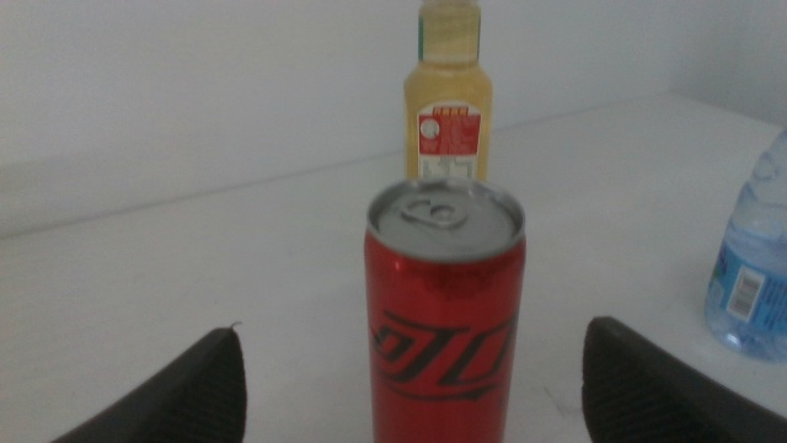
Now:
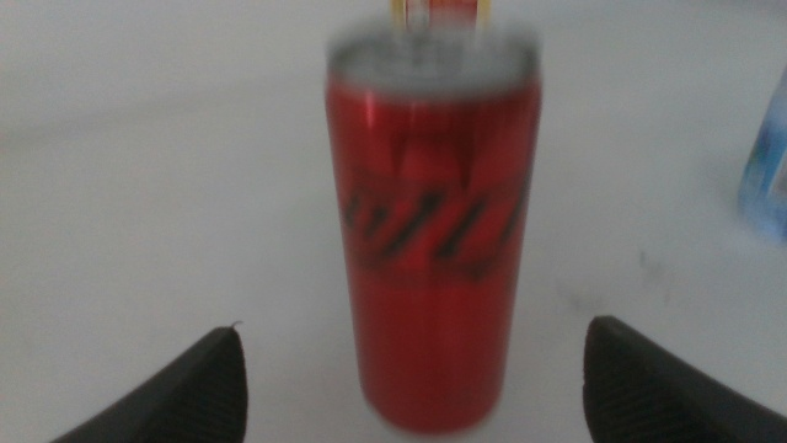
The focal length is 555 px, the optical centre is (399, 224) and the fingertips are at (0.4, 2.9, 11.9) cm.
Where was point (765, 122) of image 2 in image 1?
[724, 240]
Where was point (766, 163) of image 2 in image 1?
[724, 281]
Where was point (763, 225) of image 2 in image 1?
[725, 334]
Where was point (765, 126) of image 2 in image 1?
[724, 243]
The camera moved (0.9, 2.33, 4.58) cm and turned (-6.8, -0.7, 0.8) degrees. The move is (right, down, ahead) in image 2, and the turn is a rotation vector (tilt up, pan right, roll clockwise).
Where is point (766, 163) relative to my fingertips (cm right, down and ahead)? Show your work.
Match in image 1: (724, 281)
Lens distortion: small
Without the rotation = (724, 281) rotated by (6.8, 0.7, -0.8) degrees = (732, 211)
Disparity in y = 211 − 163 = 48 px
Pixels from centre = 211 − 224 = -13 px
Depth = (focal length × move down − pixels from centre × move ahead) / disparity = (555 × 2.33 − (-13) × 4.58) / 48 = (1293.15 − (-59.54)) / 48 = 1352.69 / 48 = 28.2 cm
Right of the camera = (x − centre x) × depth / focal length = (766 − 399) × 28.2 / 555 = 18.6 cm
Down from the camera = (y − centre y) × depth / focal length = (163 − 224) × 28.2 / 555 = -3.1 cm
From the fingertips = (right, down, depth) − fingertips = (18.6, -3.1, 28.2) − (0.4, 2.9, 11.9) = (18.2, -6.0, 16.3) cm
Is that point where the fingertips would close? no
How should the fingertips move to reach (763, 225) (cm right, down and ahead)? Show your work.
Match in image 1: (725, 334)
Lens distortion: small
Without the rotation = (725, 334) rotated by (6.8, 0.7, -0.8) degrees = (730, 263)
Disparity in y = 263 − 225 = 38 px
Pixels from centre = 263 − 224 = 39 px
Depth = (focal length × move down − pixels from centre × move ahead) / disparity = (555 × 2.33 − 39 × 4.58) / 38 = (1293.15 − 178.62) / 38 = 1114.53 / 38 = 29.3 cm
Right of the camera ≈ 19.1 cm
Down from the camera ≈ 0.1 cm
From the fingertips = (right, down, depth) − fingertips = (19.1, 0.1, 29.3) − (0.4, 2.9, 11.9) = (18.7, -2.8, 17.4) cm
Is that point where the fingertips would close? no
